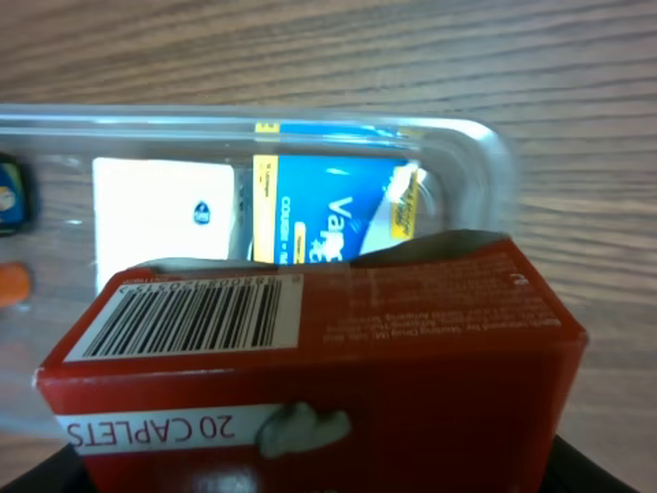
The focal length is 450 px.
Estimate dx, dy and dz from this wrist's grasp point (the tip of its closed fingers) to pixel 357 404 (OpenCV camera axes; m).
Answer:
(0.006, -0.014, -0.037)

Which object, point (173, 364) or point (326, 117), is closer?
point (173, 364)

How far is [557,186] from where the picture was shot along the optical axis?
0.231 m

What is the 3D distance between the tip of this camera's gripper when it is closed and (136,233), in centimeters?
16.9

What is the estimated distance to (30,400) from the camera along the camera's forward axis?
30.3 cm

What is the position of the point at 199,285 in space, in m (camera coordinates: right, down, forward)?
(-0.021, 0.006, 0.072)

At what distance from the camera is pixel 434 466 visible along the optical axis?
0.063 m

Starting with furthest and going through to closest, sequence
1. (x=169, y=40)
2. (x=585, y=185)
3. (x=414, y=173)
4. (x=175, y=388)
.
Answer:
(x=169, y=40) → (x=585, y=185) → (x=414, y=173) → (x=175, y=388)

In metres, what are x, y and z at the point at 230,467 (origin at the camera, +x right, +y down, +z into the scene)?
(-0.014, 0.031, 0.062)

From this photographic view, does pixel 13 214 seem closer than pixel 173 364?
No

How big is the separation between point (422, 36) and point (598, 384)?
0.682ft

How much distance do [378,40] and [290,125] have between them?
0.065 metres

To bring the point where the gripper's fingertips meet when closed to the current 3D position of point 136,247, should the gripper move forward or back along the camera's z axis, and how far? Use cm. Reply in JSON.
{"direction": "forward", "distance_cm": 13.3}

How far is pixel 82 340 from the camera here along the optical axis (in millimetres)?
62

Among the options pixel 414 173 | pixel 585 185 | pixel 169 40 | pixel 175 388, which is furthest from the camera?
pixel 169 40

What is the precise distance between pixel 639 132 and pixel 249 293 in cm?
23.6

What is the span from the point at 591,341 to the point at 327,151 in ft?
0.574

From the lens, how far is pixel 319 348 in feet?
0.188

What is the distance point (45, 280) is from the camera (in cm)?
28.9

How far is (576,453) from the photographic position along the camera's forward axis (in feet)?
0.205

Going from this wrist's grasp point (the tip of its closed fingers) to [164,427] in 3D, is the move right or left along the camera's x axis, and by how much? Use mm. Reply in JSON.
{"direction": "left", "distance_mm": 20}

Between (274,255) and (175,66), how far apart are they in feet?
0.435

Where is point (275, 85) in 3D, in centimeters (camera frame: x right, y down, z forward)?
(-3.0, -9.1, 24.9)

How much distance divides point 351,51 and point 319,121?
41mm

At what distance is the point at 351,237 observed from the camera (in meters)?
0.212

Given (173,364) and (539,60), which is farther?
(539,60)

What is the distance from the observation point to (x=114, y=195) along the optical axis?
228 mm
